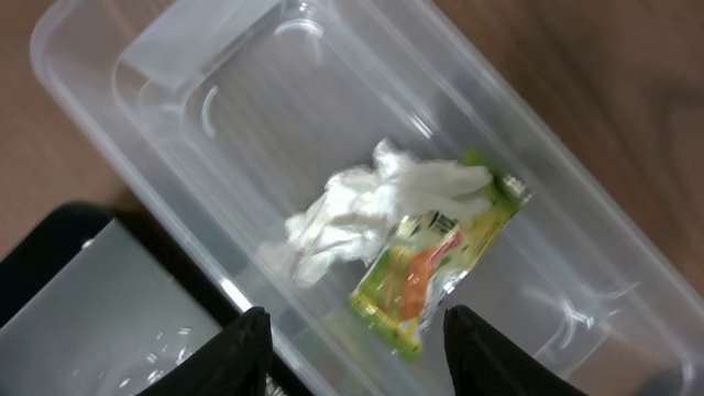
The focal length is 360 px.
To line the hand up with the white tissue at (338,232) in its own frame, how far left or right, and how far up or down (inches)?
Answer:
The in-plane displacement from the gripper axis to the white tissue at (338,232) amounts to 0.3 inches left and 1.5 inches down.
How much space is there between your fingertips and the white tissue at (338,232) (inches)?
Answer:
The separation between the fingertips and the white tissue at (338,232) measures 4.5 inches.
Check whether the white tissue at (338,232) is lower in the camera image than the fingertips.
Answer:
No.
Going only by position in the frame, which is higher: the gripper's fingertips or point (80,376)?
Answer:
The gripper's fingertips are higher in the frame.
